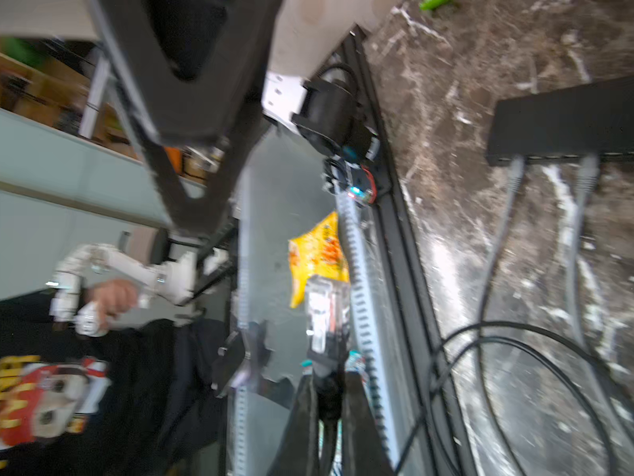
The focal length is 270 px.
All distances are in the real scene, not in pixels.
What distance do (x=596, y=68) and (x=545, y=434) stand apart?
34.1cm

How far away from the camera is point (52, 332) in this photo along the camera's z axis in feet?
2.633

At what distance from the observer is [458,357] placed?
0.977 ft

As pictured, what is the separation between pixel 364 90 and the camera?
1.677ft

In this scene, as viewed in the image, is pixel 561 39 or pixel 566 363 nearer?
pixel 566 363

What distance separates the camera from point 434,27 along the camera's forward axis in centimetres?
42.4

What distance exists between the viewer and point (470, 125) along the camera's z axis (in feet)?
1.129

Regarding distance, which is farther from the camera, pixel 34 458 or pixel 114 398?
pixel 114 398

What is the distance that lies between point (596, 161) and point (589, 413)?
20.8cm

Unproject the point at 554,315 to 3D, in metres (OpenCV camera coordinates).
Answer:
(0.228, 0.069, 0.244)

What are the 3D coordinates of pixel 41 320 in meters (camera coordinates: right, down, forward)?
(-0.778, 0.218, 0.800)

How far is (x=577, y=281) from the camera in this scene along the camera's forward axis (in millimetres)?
236

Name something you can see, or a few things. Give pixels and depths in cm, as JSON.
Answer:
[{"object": "switch", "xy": [585, 117], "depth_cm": 23.5}]

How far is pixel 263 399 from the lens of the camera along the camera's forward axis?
1.779ft

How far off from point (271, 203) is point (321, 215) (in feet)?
0.676

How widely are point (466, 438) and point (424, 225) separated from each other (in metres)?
0.234

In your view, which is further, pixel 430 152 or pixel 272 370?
pixel 272 370

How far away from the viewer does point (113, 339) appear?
897 millimetres
